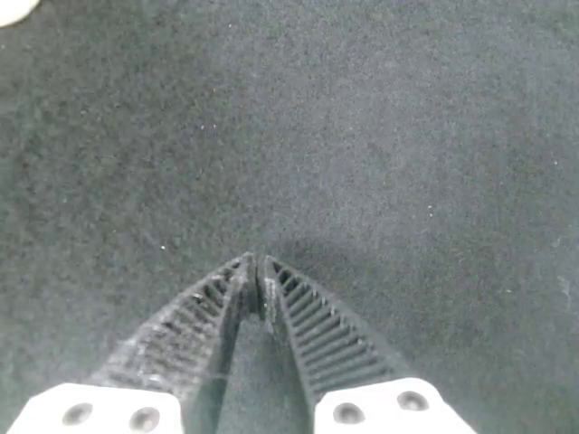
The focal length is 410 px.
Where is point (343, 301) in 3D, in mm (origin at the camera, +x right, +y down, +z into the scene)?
(20, 30, 137)

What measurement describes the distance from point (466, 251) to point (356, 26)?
92 millimetres

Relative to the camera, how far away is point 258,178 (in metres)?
0.141

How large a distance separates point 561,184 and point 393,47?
0.081 metres

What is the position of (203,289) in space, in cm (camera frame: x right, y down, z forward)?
(-2.1, 2.0, 10.6)

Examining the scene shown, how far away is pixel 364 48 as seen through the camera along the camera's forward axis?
15.4 centimetres

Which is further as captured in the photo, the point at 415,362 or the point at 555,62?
the point at 555,62

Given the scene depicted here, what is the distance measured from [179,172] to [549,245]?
134mm

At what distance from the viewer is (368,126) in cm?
14.9

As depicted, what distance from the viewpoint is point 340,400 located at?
0.074m

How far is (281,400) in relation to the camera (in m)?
0.127

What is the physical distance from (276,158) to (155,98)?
46 mm

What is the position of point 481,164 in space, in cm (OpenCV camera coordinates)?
(7.2, -1.7, 15.1)

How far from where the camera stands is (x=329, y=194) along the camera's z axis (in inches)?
5.63

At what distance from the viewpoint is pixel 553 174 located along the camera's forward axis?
0.505 feet

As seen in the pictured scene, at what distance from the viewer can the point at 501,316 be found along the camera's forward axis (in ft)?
0.467

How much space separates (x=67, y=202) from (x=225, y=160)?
0.171 feet

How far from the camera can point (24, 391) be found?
12.2 centimetres

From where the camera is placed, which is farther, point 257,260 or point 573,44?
point 573,44
